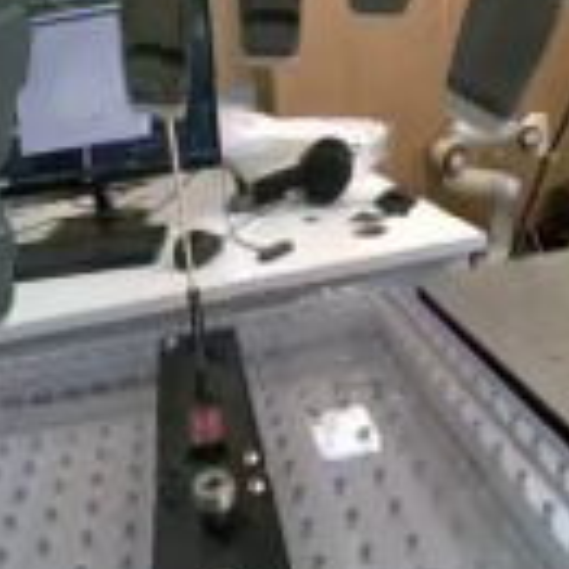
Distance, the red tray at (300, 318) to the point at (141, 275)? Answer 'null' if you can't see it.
null

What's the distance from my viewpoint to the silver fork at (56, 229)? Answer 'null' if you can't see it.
null

